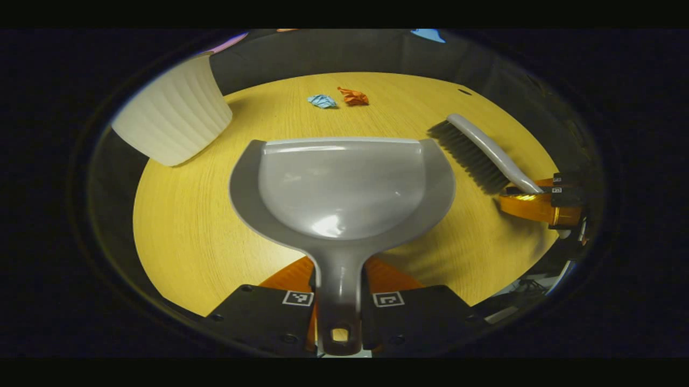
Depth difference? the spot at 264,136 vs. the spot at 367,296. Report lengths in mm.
150
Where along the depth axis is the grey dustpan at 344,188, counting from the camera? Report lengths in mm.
163
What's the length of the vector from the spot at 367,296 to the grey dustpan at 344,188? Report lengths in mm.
112
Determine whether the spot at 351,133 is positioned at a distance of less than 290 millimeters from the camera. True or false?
True
